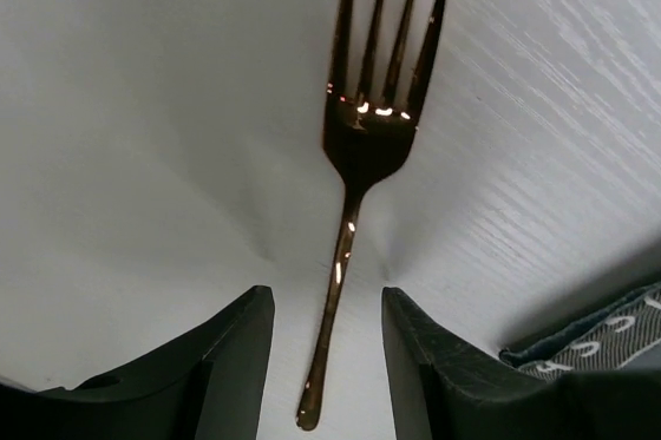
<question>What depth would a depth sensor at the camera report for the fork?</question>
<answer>About 0.118 meters.</answer>
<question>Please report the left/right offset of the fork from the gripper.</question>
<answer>0.013 meters to the right.</answer>
